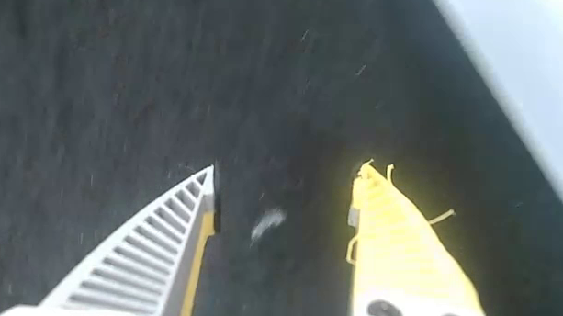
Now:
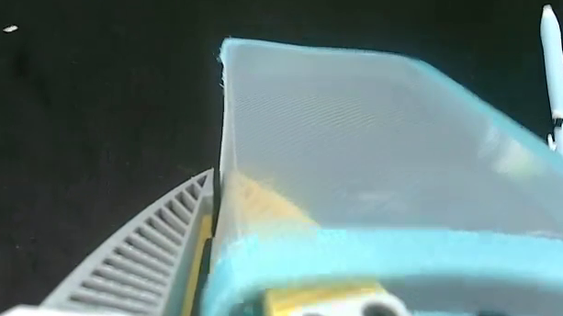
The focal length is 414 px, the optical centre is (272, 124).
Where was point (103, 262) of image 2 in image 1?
on the gripper
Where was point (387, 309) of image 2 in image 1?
on the gripper
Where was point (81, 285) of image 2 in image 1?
on the gripper
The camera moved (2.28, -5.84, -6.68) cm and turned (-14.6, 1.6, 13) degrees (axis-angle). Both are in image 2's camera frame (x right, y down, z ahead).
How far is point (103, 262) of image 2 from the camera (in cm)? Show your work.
Same point in image 1: it moves with the camera, so can't triangulate
Estimated depth ≈ 9.4 cm
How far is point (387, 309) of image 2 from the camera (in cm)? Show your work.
Same point in image 1: it moves with the camera, so can't triangulate
Estimated depth ≈ 7.9 cm
